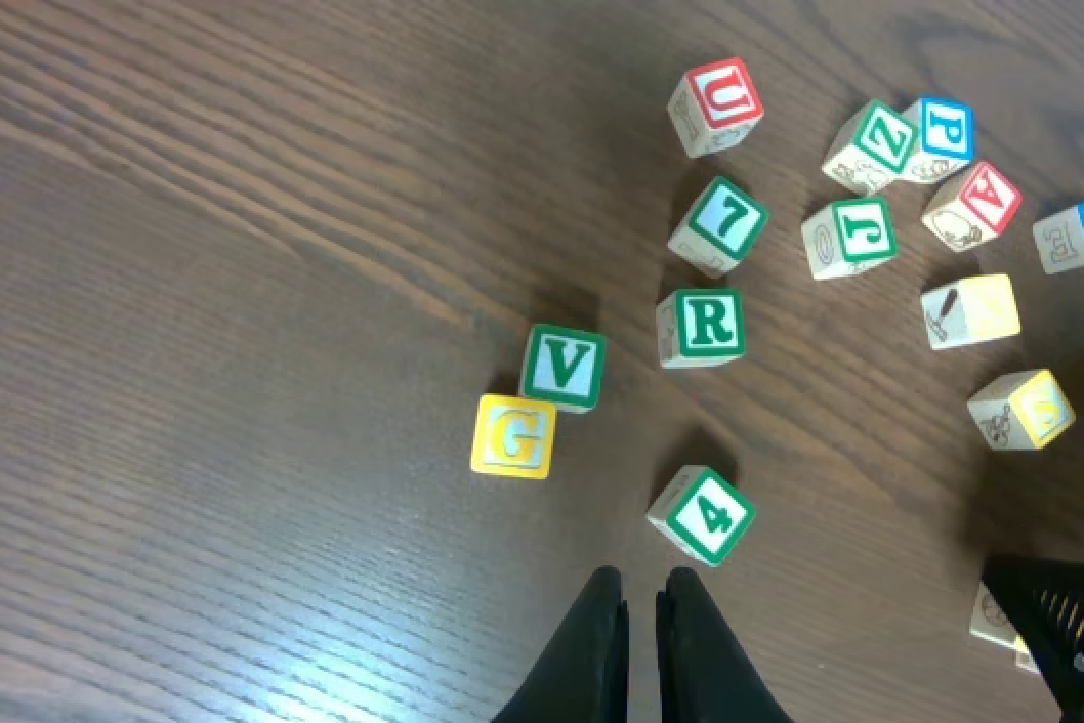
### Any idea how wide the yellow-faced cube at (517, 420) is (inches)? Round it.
1 inch

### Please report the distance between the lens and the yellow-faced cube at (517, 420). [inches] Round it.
10 inches

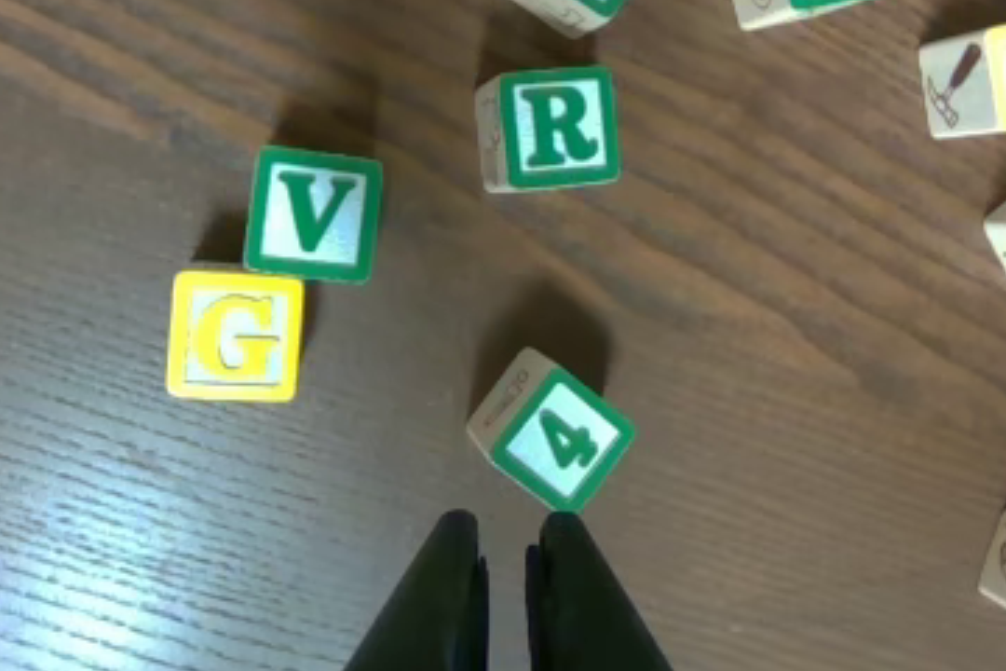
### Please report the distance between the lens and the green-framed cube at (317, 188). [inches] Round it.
9 inches

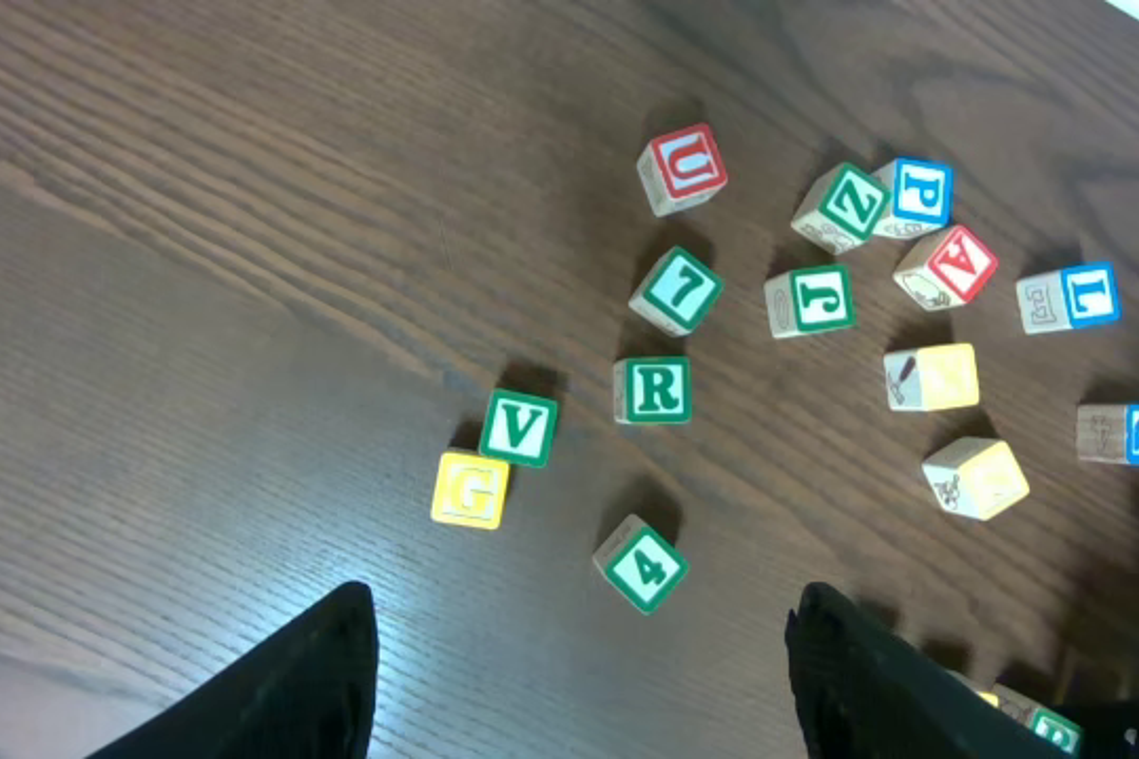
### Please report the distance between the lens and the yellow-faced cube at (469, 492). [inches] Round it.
12 inches

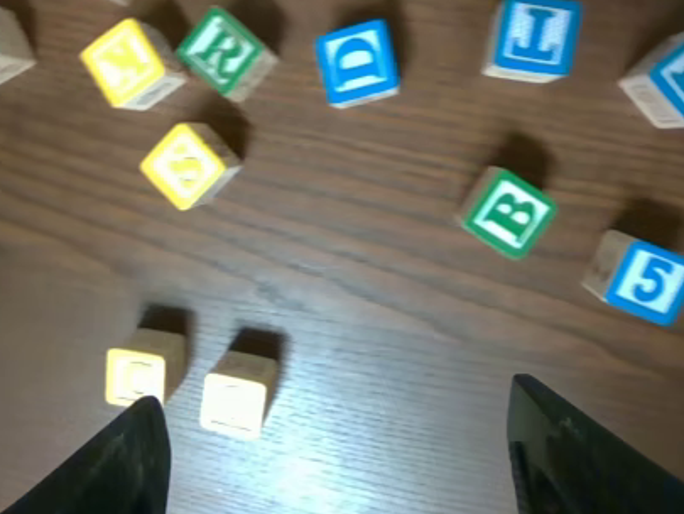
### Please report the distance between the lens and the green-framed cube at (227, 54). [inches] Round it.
10 inches

